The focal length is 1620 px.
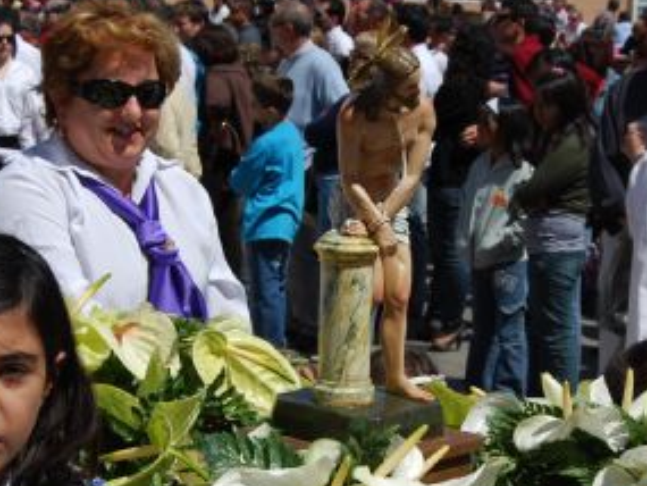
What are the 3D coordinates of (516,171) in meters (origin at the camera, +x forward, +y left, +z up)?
(7.55, -0.90, 0.33)

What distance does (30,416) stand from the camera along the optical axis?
7.31ft

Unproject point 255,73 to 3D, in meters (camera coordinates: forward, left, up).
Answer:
(9.20, 0.39, 0.96)

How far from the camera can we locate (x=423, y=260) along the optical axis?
9548 millimetres

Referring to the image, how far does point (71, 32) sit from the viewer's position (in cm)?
329

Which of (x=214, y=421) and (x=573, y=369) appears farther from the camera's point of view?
(x=573, y=369)

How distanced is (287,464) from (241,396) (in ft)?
1.49

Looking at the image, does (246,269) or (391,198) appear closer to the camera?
(391,198)

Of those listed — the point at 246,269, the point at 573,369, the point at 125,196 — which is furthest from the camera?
the point at 246,269

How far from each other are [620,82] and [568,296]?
1335 mm

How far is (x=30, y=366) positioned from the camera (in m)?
2.23

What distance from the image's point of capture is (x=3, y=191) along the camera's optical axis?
3.21 meters

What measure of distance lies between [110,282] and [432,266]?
274 inches

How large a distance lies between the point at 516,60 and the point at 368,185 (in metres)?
6.84

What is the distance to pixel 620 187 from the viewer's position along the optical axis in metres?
6.06

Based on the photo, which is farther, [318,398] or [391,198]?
[391,198]

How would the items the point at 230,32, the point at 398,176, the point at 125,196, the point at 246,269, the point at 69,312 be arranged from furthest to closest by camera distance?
the point at 230,32 → the point at 246,269 → the point at 398,176 → the point at 125,196 → the point at 69,312

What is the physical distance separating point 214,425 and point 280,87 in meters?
6.26

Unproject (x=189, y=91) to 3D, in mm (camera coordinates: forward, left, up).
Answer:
(9716, 802, 902)

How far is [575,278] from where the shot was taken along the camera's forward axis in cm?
728

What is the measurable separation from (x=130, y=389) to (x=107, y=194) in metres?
0.71

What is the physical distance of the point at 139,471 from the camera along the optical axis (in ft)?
8.13

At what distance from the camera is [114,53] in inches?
129
